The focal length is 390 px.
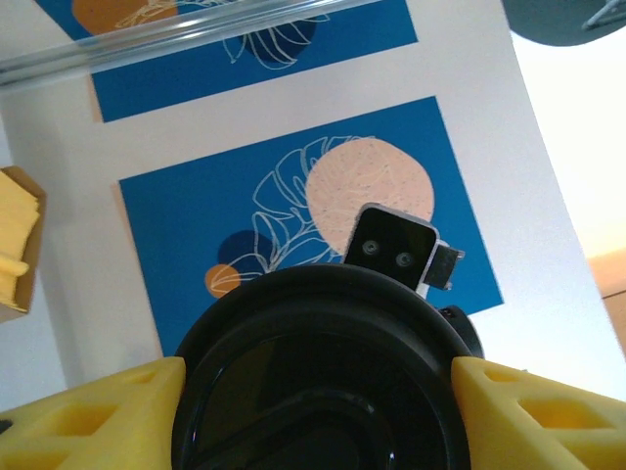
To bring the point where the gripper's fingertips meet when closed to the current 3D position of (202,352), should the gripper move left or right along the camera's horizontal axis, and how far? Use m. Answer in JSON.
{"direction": "left", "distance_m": 0.030}

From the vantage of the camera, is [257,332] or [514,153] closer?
[257,332]

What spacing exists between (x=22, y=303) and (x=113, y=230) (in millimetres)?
228

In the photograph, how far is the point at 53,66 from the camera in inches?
26.86

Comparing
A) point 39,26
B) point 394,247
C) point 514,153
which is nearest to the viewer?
point 394,247

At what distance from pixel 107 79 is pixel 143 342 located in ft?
1.59

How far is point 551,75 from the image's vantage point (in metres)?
1.33

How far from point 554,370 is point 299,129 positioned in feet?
2.13

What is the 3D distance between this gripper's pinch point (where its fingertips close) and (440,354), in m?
0.03

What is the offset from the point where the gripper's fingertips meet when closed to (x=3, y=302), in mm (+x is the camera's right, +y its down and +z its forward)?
(-361, 43, 347)

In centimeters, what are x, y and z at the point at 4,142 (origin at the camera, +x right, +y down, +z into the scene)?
(-49.3, -14.6, 60.7)

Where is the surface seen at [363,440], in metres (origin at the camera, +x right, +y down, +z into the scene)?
(0.011, 0.046, 0.085)

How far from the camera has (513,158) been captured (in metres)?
0.74

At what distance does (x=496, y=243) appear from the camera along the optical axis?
72.5cm

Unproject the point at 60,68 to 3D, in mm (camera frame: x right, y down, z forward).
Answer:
(-458, -300, 687)

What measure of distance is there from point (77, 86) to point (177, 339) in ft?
1.64

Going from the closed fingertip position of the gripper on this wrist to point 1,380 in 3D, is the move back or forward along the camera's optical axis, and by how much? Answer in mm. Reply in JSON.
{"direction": "forward", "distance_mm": 378}

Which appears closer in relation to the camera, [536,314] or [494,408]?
[494,408]

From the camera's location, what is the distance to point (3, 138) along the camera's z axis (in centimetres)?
60.8

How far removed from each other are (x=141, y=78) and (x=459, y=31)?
2.054ft

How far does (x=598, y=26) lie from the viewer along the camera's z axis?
4.850 ft

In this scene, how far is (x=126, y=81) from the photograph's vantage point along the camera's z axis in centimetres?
71.2

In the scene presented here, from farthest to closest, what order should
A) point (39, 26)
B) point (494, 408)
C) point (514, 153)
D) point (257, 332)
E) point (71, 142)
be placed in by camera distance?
point (514, 153) > point (71, 142) > point (39, 26) > point (257, 332) > point (494, 408)

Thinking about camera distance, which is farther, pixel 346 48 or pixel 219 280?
pixel 346 48

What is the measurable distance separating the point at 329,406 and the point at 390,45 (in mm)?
793

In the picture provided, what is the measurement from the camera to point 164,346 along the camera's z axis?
665mm

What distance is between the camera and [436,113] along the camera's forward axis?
743 millimetres
